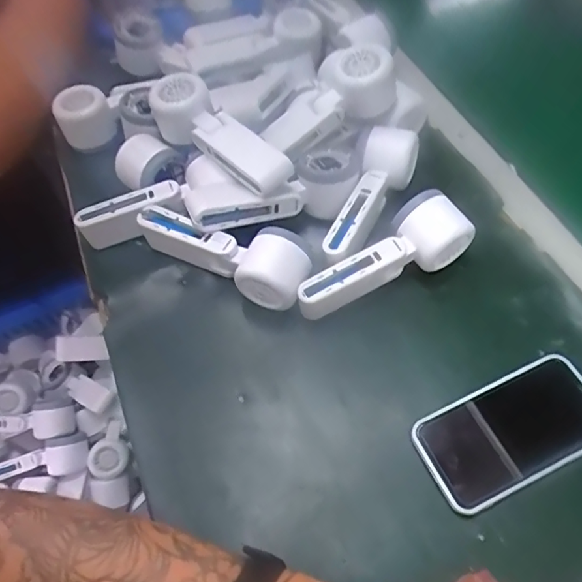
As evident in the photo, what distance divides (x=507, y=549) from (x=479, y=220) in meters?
0.282

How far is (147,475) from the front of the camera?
42.6 centimetres

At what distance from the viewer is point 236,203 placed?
1.437 ft

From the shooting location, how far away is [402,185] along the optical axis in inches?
19.67

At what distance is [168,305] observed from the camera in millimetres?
445

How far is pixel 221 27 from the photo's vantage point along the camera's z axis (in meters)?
0.584

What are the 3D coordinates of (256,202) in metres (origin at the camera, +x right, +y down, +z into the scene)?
(-0.029, -0.076, 0.437)

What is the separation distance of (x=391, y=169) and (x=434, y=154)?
9.8 centimetres

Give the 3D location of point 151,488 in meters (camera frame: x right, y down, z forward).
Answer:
(-0.115, 0.162, 0.417)

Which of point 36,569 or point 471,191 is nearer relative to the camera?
point 36,569

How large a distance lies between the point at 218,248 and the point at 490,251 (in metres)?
0.251

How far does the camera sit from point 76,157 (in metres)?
0.528

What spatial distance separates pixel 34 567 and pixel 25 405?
514 mm

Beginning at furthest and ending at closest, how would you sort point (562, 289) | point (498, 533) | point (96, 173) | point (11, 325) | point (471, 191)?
point (11, 325), point (96, 173), point (471, 191), point (562, 289), point (498, 533)

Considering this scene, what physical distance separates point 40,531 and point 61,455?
0.461 meters

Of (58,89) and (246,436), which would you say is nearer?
(246,436)

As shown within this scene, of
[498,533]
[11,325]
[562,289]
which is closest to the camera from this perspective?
[498,533]

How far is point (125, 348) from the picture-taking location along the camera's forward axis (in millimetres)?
444

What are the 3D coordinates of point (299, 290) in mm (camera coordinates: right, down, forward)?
(7, -1, 420)

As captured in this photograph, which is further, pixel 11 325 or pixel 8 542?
pixel 11 325

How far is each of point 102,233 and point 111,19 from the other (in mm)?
246

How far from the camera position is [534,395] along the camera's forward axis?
0.407 meters

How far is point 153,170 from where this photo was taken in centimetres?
46.2
